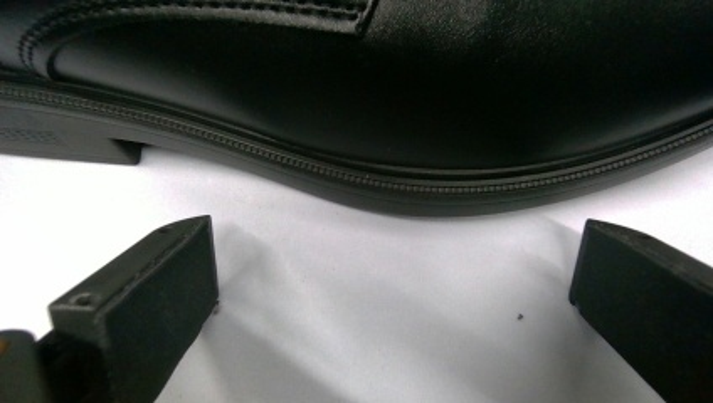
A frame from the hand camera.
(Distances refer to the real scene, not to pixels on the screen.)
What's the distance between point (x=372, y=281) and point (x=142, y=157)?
0.098 meters
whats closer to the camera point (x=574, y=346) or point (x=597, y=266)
Point (x=597, y=266)
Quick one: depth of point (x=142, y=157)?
0.138 meters
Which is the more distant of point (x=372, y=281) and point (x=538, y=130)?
Point (x=372, y=281)
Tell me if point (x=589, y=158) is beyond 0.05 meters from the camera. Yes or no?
Yes
